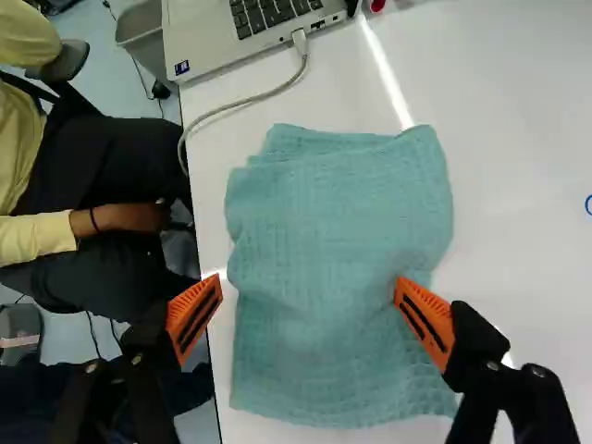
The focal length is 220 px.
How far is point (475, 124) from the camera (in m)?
0.198
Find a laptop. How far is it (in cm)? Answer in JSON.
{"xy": [204, 36], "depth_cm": 26.7}
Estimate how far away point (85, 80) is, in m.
1.557
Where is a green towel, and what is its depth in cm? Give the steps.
Location: (333, 231)
Edges: (337, 133), (343, 427)
Apparent size = √((343 − 337)² + (427 − 133)²) = 294 px
True size ≈ 23.2 cm
Distance from the camera = focal length × true size ÷ apparent size = 220 × 23.2 ÷ 294 = 17.4 cm
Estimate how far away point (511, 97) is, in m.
0.198
